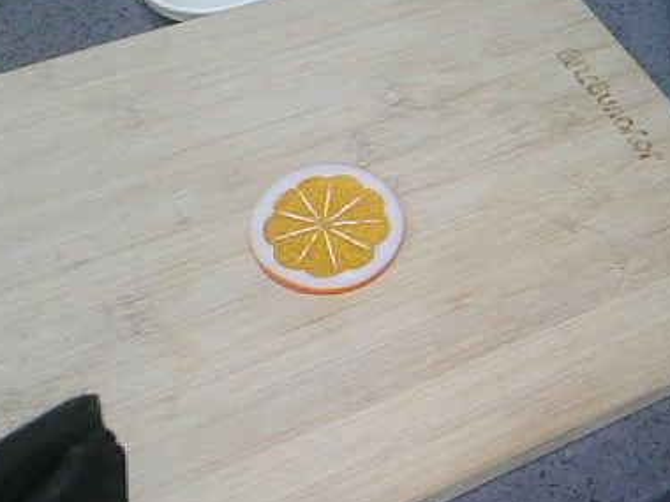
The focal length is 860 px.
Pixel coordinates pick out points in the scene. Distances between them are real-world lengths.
Estimate the distance that separates point column 221, row 324 and point column 66, row 247.
Answer: 2.6 inches
Guess how far point column 632, row 476 is from the lens.
Answer: 10.8 inches
How far from the camera would you say point column 485, row 391 is?
Answer: 11.1 inches
How far away does point column 591, row 442 sit from the point where this was shot?
Answer: 11.2 inches
Is point column 66, row 247 more distant from the camera than 20 inches?
Answer: No
If you measured straight from point column 415, row 328 to point column 591, row 442 with a ruler, what would you get?
Answer: 2.8 inches
How far from the camera would you say point column 221, row 324 is?
Answer: 11.9 inches
In the actual world, point column 485, row 391 is how far from point column 632, row 476?
Answer: 2.2 inches
